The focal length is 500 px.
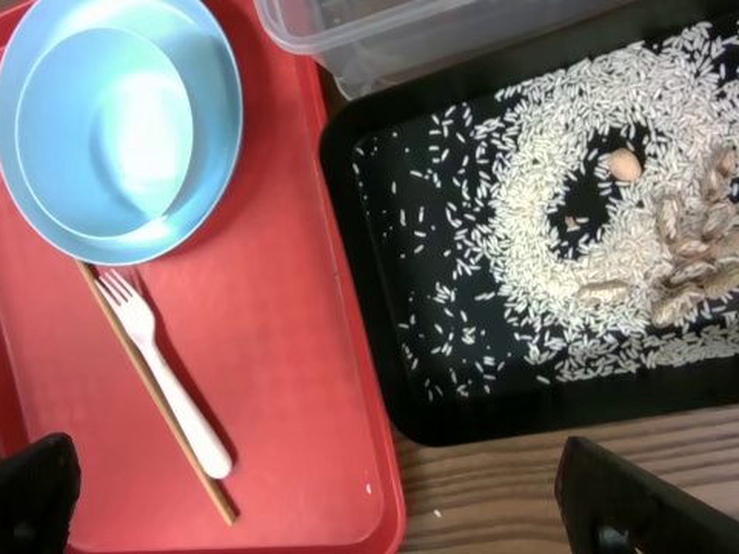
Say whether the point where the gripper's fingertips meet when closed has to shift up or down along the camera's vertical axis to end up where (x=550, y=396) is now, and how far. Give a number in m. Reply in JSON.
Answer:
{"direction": "down", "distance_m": 0.032}

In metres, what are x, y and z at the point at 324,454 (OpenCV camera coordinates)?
(-0.030, 0.115, 0.322)

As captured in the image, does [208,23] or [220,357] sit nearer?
[208,23]

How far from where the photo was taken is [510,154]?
0.927 feet

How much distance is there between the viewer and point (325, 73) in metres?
0.292

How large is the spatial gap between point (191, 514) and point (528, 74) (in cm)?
35.4

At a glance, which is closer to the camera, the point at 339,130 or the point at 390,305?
the point at 339,130

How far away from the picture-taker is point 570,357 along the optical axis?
0.290 metres

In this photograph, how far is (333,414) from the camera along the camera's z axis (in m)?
0.318

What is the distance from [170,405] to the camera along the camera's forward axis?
0.333 meters

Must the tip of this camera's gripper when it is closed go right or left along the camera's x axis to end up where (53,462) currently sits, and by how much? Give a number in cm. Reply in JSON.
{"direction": "left", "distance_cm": 4.4}

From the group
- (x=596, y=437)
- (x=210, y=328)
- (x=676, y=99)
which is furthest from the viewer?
(x=210, y=328)

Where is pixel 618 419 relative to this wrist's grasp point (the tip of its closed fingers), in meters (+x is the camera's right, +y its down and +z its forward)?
(0.130, 0.035, 0.162)

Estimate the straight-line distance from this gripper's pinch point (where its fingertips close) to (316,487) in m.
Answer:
0.254

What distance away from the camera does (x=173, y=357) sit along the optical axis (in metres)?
0.332

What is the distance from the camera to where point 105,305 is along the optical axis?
332mm

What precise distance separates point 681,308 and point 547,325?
65mm

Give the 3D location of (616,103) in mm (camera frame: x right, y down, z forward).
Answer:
(127, -90, 272)

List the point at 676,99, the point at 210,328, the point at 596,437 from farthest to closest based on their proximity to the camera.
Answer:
1. the point at 210,328
2. the point at 596,437
3. the point at 676,99

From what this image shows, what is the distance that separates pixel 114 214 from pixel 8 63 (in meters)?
0.124

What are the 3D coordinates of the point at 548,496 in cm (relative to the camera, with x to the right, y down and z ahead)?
(10.4, 12.8, 30.2)

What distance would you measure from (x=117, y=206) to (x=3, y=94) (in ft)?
0.361

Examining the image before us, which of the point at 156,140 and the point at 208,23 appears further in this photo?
the point at 156,140

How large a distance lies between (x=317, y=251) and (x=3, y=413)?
28.1 cm

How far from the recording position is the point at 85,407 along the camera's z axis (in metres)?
0.349

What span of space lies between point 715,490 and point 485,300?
156 millimetres

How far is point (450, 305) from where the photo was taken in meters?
0.297
